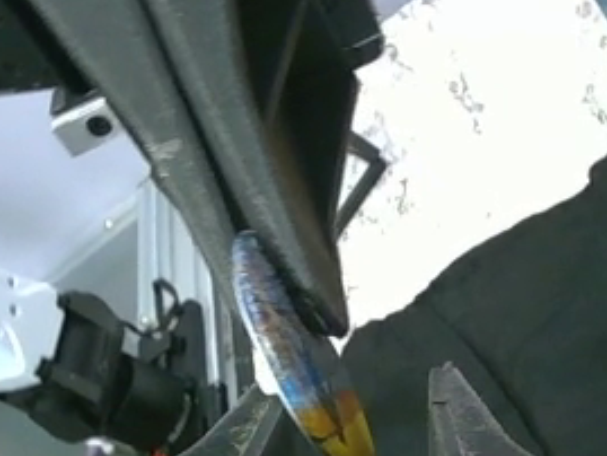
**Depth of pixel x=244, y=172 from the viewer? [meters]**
0.146 m from the camera.

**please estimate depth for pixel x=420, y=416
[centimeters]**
Maybe 51.0 cm.

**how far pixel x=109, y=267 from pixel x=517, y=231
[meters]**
They're about 0.472 m apart.

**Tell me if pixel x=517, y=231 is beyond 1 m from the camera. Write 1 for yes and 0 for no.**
0

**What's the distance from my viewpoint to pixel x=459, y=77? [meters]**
It's about 0.648 m away.

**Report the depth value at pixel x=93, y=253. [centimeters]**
It's roughly 91.8 cm from the lens.

